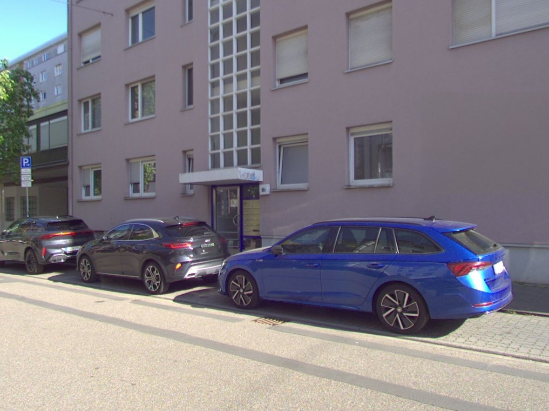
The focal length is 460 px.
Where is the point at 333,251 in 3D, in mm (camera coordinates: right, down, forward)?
(855, 658, 6933)

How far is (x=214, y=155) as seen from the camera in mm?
14664

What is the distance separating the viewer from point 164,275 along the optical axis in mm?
8954

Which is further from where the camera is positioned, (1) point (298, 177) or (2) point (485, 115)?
(1) point (298, 177)

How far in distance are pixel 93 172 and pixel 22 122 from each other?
12.7ft

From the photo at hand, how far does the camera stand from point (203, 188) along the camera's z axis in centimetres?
1445

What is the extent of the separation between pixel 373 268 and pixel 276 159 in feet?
23.1

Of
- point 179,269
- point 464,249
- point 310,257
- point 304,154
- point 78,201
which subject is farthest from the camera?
point 78,201

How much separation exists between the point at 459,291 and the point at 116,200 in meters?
14.2

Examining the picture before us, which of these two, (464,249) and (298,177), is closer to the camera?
(464,249)

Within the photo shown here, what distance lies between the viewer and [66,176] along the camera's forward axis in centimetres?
2278

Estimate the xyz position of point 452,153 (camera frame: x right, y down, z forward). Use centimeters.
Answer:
(368, -105, 1014)

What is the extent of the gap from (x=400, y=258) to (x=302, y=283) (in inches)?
59.1

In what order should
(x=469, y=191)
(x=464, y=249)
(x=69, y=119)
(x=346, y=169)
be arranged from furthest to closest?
(x=69, y=119)
(x=346, y=169)
(x=469, y=191)
(x=464, y=249)

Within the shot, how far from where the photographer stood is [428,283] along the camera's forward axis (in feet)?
19.6

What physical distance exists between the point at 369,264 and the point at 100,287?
6.64 meters

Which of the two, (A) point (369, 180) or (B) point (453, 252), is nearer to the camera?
(B) point (453, 252)

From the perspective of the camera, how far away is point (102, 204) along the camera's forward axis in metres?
17.8

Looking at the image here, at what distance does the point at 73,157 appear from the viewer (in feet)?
62.7

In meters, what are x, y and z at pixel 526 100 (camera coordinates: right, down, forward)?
(4.76, -1.95, 9.38)

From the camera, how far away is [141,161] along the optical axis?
16.6 meters

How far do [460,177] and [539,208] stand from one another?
1.57 meters

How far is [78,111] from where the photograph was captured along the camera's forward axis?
753 inches
